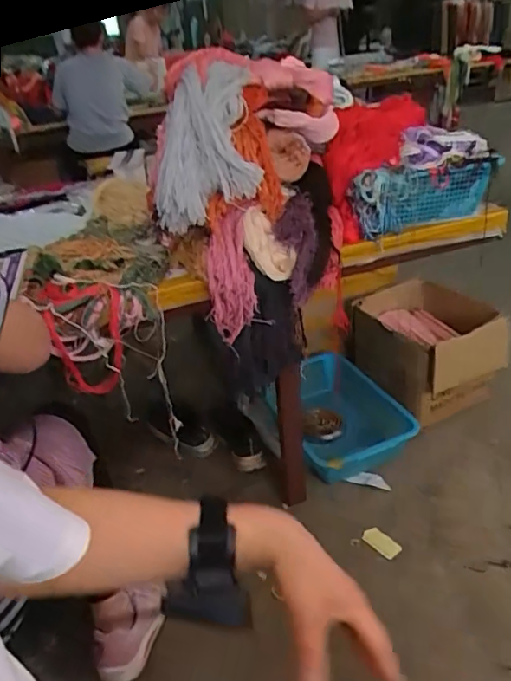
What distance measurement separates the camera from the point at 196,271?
98.5 cm

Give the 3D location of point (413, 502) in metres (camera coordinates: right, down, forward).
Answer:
(0.373, 0.384, 1.286)

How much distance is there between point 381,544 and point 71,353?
2.689ft

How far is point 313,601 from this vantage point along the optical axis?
408 millimetres

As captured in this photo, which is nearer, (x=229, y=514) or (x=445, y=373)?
(x=229, y=514)

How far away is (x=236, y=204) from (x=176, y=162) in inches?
5.09

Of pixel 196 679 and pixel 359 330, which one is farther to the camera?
pixel 359 330

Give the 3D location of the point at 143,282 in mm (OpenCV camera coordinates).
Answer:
(-197, -101, 956)

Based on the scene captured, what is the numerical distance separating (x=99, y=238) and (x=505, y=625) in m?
1.121

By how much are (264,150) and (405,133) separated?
0.277 m

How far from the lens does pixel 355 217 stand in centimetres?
106.8

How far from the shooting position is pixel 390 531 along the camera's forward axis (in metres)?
1.265

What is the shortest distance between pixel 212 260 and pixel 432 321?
905mm

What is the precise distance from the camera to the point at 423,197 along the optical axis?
3.514ft

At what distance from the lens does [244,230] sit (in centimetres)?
97.3

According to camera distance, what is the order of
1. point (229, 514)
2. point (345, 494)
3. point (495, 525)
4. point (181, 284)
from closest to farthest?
point (229, 514)
point (181, 284)
point (495, 525)
point (345, 494)

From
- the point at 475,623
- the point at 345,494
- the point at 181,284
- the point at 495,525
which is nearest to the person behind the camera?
the point at 181,284

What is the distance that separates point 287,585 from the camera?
412 millimetres

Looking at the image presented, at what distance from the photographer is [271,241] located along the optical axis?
96.4 centimetres

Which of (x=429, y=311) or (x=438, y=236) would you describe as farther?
(x=429, y=311)

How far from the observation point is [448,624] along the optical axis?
1.131 m

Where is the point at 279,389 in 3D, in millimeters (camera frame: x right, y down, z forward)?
(55, 113, 1257)

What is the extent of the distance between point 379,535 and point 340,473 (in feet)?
0.604
